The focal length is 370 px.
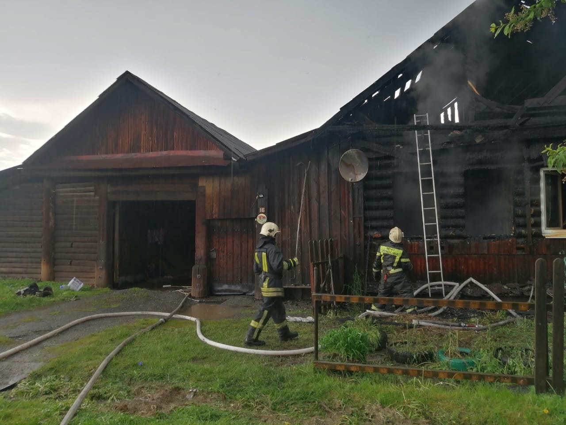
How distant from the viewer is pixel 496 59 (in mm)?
8211

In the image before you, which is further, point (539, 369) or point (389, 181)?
point (389, 181)

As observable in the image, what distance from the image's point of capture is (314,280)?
6.67 m

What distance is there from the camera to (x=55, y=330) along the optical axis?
656 centimetres

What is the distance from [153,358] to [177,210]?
11.3 m

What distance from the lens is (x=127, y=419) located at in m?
3.50

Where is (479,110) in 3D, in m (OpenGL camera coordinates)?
(4.20, 2.18, -7.97)

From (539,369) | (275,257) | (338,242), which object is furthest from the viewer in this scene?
(338,242)

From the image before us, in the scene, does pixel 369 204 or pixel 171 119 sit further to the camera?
pixel 171 119

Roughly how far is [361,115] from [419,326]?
4.78 meters

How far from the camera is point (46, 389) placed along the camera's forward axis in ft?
13.9

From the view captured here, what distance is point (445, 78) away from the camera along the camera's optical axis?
330 inches

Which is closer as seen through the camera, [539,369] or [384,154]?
[539,369]

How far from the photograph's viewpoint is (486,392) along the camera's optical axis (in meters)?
3.65

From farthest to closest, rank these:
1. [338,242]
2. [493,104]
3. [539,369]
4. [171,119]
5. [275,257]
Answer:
[171,119]
[338,242]
[493,104]
[275,257]
[539,369]

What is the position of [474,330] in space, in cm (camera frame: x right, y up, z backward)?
(301, -185, -587)

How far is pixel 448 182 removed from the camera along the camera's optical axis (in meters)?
8.31

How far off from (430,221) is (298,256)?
10.8 feet

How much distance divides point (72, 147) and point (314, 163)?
7734 mm

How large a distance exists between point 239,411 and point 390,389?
60.5 inches

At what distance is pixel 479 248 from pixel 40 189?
1291cm

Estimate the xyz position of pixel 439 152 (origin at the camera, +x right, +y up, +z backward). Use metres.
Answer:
(3.50, 1.34, -8.36)

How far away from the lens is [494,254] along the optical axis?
26.3 ft
